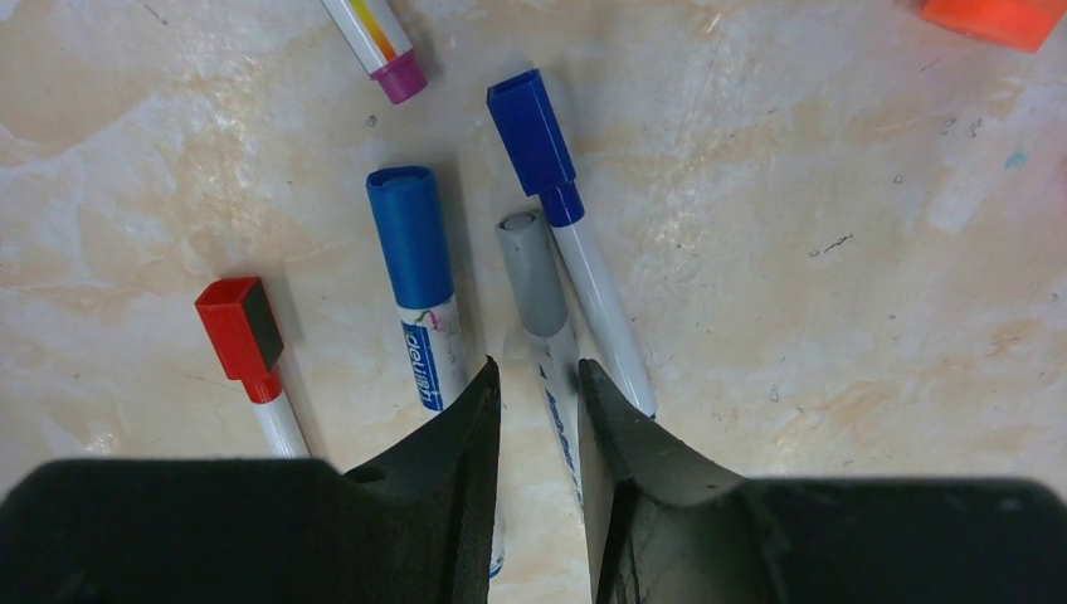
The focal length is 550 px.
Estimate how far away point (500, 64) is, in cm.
11.7
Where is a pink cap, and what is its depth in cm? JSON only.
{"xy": [402, 78], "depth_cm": 10.9}
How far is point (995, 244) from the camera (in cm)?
14.7
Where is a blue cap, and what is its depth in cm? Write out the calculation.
Position in the image: (402, 188)
Opposite edges: (397, 167), (427, 307)
Apparent size = sqrt((427 - 397)^2 + (307 - 167)^2) = 143 px
Real size: about 3.3 cm
Depth = focal length * real size / apparent size = 550 * 3.3 / 143 = 12.7 cm
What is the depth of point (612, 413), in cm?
10.3
